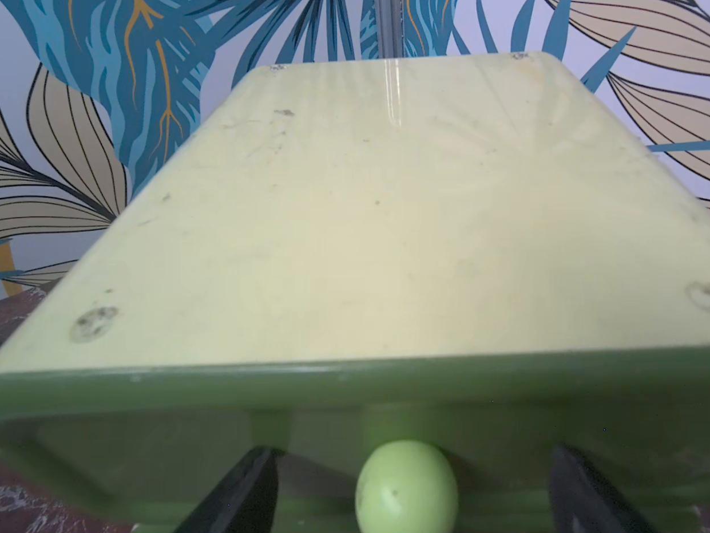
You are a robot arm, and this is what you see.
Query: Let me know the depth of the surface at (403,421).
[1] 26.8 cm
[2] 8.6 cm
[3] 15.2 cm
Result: 2
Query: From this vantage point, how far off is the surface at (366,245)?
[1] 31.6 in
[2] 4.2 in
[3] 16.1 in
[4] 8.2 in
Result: 2
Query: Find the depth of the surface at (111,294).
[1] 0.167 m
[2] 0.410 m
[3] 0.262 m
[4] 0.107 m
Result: 4
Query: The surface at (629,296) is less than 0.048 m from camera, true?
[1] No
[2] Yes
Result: 1
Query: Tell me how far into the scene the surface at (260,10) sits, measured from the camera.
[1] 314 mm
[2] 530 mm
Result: 2
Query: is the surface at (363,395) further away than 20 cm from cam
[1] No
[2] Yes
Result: 1
